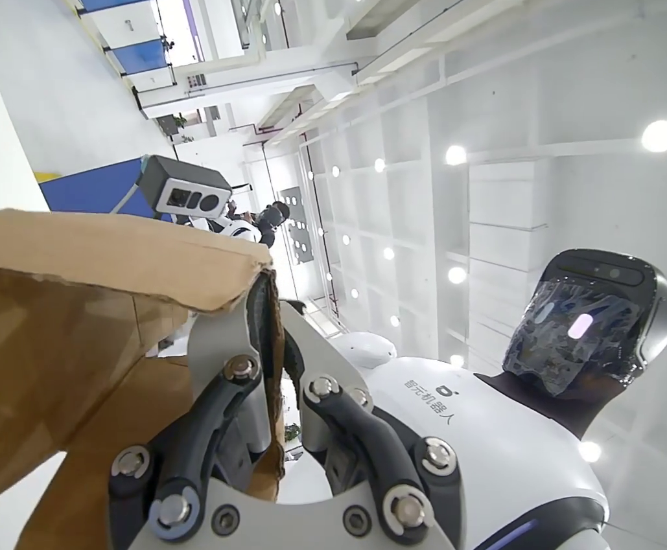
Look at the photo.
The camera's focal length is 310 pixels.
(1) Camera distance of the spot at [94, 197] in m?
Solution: 1.28 m.
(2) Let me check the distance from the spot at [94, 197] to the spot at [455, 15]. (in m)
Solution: 5.01 m.
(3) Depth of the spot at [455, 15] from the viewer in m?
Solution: 4.31 m.
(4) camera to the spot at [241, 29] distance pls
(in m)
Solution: 6.12 m.
